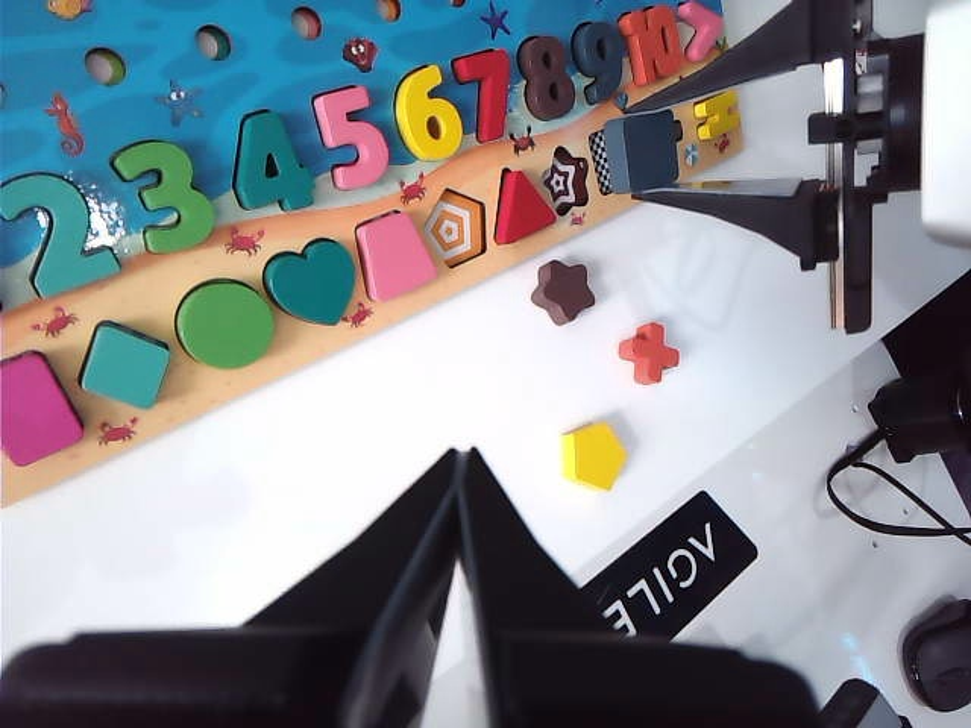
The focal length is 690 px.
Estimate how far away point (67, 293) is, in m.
0.22
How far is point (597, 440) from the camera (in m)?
0.33
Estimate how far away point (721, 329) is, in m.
0.40
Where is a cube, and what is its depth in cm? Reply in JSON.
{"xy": [651, 150], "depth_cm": 28.8}
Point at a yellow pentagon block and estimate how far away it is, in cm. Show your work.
Location: (593, 454)
Endpoints: (560, 455), (627, 455)
Span in pixels = 627 - 560 = 67 px
Real span ~ 3.4 cm
Distance = focal length * real span / span in pixels = 690 * 3.4 / 67 = 35.0 cm
